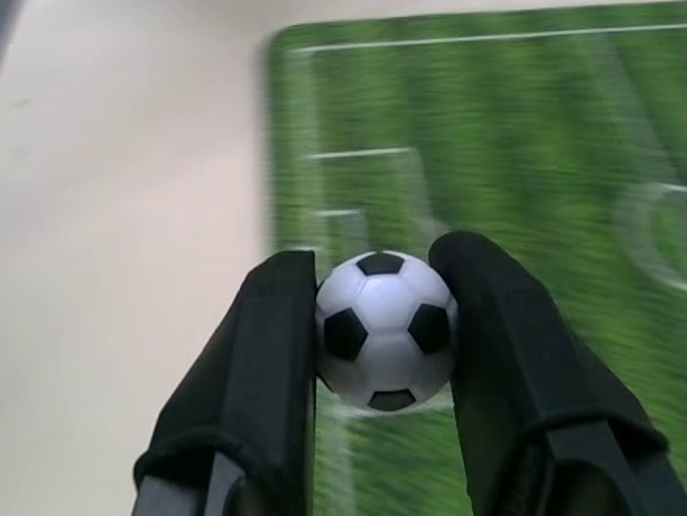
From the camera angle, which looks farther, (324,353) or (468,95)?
(468,95)

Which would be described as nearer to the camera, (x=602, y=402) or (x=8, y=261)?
(x=602, y=402)

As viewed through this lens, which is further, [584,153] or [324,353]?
[584,153]

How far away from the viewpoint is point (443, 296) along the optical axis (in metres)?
0.084

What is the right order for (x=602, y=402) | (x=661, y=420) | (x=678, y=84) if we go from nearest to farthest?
(x=602, y=402), (x=661, y=420), (x=678, y=84)

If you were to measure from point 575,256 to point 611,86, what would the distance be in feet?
0.238

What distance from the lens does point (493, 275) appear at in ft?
0.266

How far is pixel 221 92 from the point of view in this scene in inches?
8.06

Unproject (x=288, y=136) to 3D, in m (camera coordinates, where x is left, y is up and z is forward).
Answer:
(0.017, 0.039, 0.194)

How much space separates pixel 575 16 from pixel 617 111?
0.161 ft

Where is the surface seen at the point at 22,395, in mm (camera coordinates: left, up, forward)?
(79, -34, 154)

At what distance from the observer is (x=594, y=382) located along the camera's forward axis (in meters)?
0.064

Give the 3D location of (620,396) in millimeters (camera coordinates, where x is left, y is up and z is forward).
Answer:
(-29, -14, 64)

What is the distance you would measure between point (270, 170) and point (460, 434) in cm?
12.1

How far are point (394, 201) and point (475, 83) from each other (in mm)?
59

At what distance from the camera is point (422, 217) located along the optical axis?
0.594ft

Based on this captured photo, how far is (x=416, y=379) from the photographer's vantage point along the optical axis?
0.082 meters

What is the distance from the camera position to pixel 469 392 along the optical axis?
0.080 m

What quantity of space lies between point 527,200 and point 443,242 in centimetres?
10.0

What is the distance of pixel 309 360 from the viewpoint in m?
0.072

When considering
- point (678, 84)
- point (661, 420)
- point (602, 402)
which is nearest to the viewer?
point (602, 402)

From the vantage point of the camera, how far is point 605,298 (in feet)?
0.554

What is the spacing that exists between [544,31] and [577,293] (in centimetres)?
10.7
